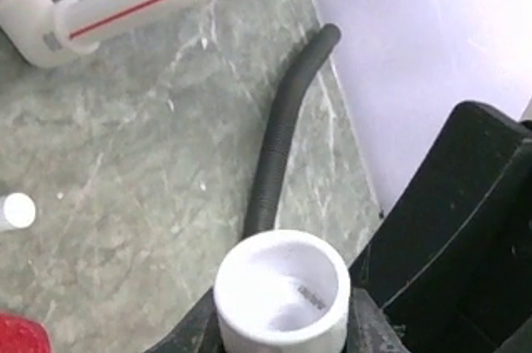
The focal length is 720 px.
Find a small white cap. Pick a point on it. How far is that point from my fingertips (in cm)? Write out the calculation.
Where the fingertips would meet: at (297, 298), depth ≈ 14.9 cm
Small white cap: at (282, 288), depth ≈ 11.5 cm
Forward = object depth - fingertip depth = 11.5 - 14.9 = -3.4 cm
Right of the fingertips ≈ -0.1 cm
Down from the fingertips ≈ -0.6 cm
Distance = sqrt(forward^2 + right^2 + down^2) = sqrt((-3.4)^2 + (-0.1)^2 + (-0.6)^2) = 3.5 cm
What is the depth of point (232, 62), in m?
0.623
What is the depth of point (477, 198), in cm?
16.6
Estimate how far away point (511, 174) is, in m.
0.167
